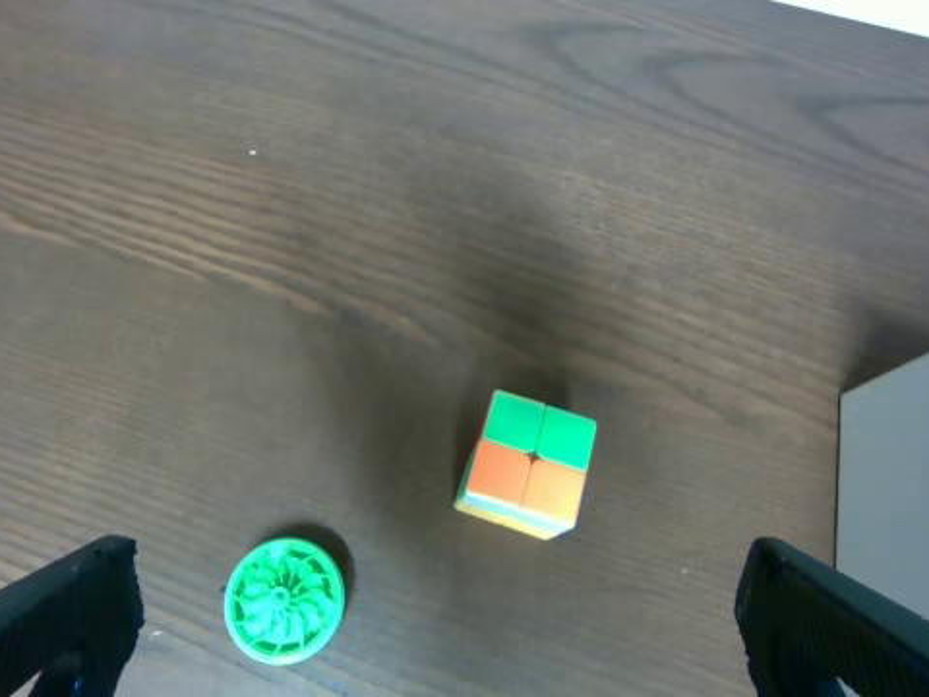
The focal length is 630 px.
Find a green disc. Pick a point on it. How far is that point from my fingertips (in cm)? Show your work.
Where the fingertips would meet: pixel (424, 571), depth ≈ 9.5 cm
Green disc: pixel (285, 583), depth ≈ 27.5 cm
Ahead = object depth - fingertip depth = 27.5 - 9.5 = 18.0 cm
Right of the fingertips ≈ -6.3 cm
Down from the fingertips ≈ 6.9 cm
Distance = √(ahead² + right² + down²) = √(18.0² + (-6.3)² + 6.9²) = 20.3 cm
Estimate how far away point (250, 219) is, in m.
0.37
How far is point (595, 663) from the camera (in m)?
0.29
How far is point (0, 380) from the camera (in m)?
0.32
